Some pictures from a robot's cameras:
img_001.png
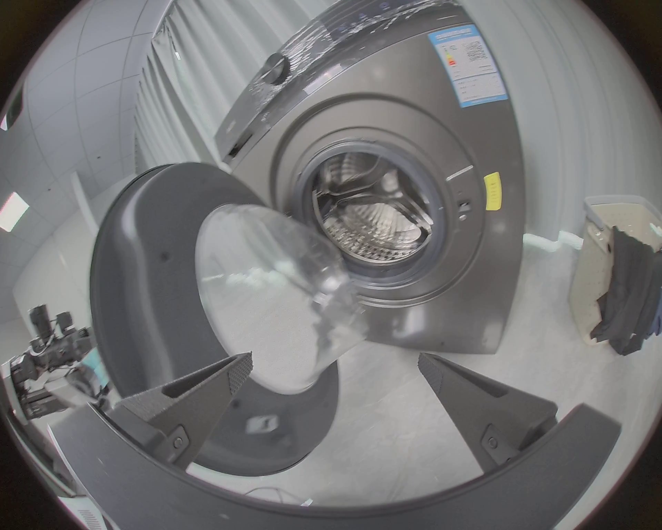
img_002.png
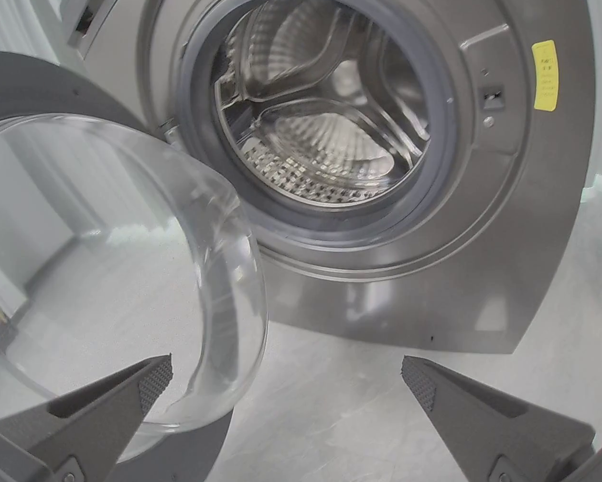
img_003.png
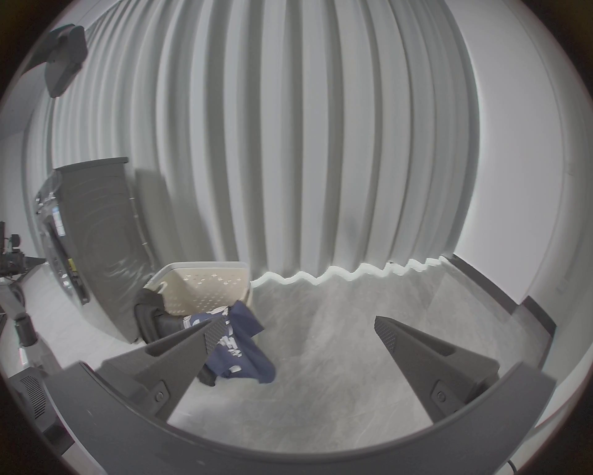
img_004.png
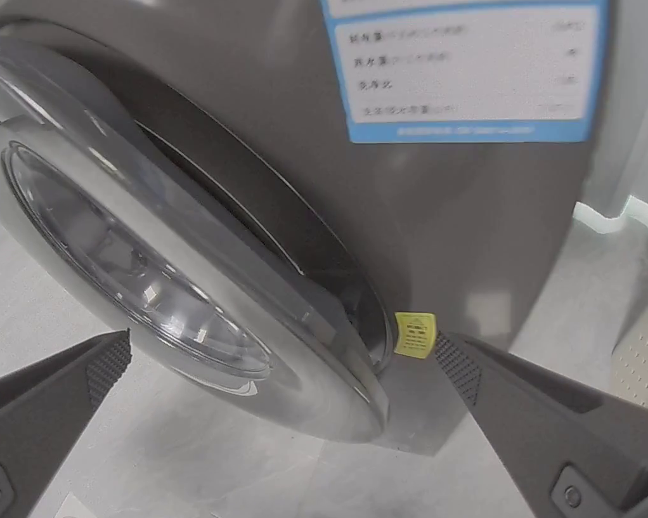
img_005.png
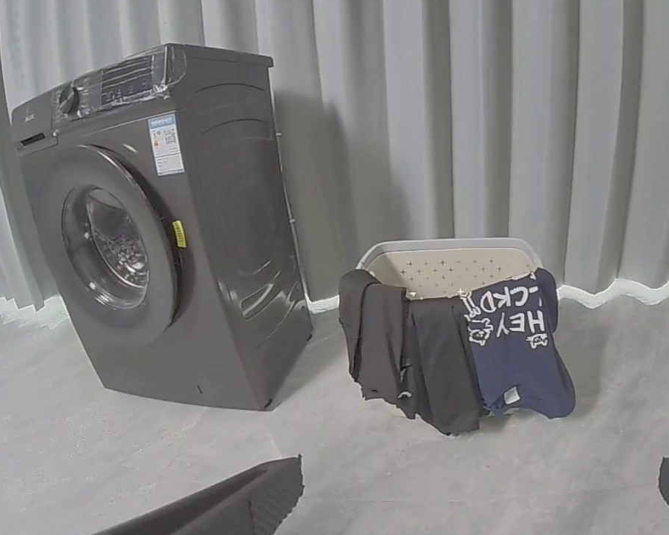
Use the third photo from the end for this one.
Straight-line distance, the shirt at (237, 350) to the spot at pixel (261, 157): 32in.
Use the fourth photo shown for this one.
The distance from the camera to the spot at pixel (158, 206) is 3in.
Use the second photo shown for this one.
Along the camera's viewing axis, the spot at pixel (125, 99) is 11in out.
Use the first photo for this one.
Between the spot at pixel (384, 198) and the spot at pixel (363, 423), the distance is 28in.
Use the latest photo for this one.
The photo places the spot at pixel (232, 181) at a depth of 35in.
